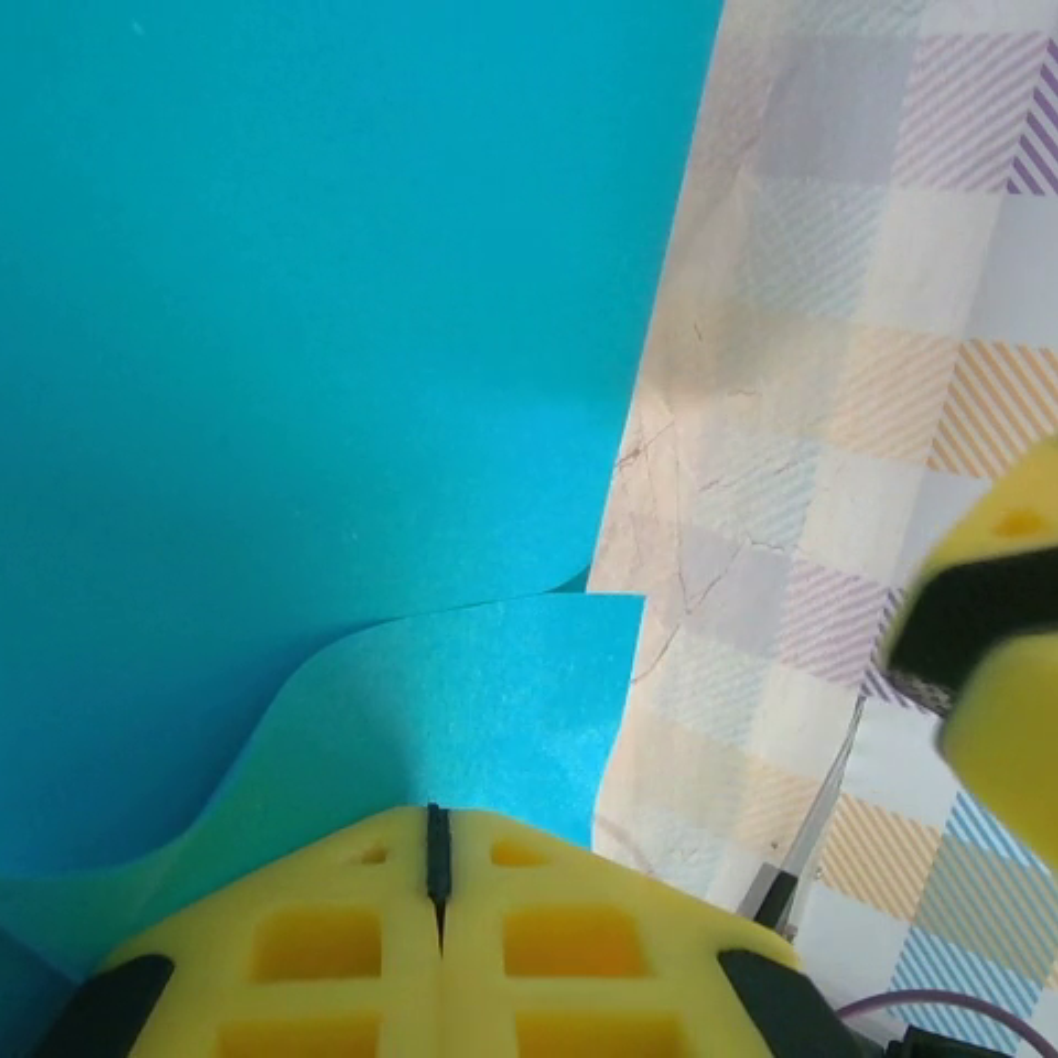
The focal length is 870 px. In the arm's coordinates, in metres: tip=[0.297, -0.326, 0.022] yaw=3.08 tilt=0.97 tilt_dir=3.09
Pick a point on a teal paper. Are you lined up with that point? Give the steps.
Teal paper: pixel (192, 336)
Going straight down, the gripper lands at: (396, 837)
Offset right in the image ≈ -0.021 m
Offset up in the image ≈ 0.059 m
Image right, in the arm's axes = (cos(yaw), sin(yaw)) = (cos(3.08), sin(3.08)) = (-0.998, 0.062)
Image up, in the arm's axes = (-sin(yaw), cos(yaw)) = (-0.062, -0.998)
Move = offset right × image right + offset up × image up = -0.021 × (-0.998, 0.062) + 0.059 × (-0.062, -0.998) = (0.017, -0.060) m
Target = tip + move = (0.297, -0.326) + (0.017, -0.060) = (0.314, -0.386) m
Length of the move = √(0.017² + (-0.060)²) = 0.062 m
Lined up (within 0.02 m)? 0.062 ≥ 0.02, so no
